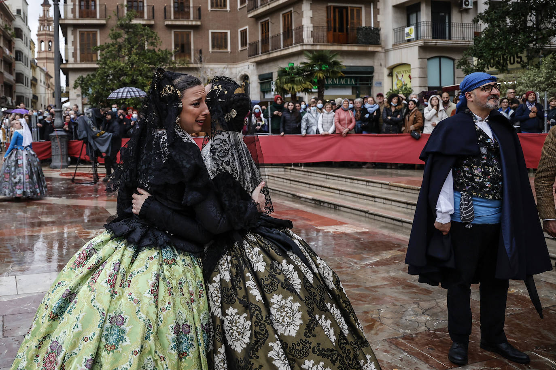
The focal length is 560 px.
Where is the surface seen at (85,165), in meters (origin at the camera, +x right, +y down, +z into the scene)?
(-6.22, -0.63, 18.00)

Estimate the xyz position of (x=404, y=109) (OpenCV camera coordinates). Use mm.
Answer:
(2982, -1776, 13172)

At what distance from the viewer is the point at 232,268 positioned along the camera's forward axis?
252 centimetres

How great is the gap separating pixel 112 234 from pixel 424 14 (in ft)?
91.8

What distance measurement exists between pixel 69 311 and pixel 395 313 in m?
2.62

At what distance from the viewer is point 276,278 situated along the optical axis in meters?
2.50

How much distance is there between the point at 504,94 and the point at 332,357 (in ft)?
66.0

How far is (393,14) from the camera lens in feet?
95.3

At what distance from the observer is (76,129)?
1892cm

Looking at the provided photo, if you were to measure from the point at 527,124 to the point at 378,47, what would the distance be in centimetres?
1846

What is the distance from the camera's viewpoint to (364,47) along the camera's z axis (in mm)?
29203

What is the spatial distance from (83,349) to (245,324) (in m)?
0.67

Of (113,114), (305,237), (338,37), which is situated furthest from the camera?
(338,37)

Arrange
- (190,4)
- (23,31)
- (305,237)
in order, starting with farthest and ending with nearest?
(23,31) → (190,4) → (305,237)

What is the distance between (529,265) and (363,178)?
762cm

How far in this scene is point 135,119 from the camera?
61.1 ft

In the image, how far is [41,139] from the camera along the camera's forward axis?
21.0 m

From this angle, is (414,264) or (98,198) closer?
(414,264)

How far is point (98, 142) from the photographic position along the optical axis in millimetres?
13234

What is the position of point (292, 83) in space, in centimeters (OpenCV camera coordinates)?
(60, -422, 2319)

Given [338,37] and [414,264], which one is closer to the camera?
[414,264]

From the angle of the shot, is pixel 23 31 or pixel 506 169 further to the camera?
pixel 23 31

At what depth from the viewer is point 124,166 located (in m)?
2.67
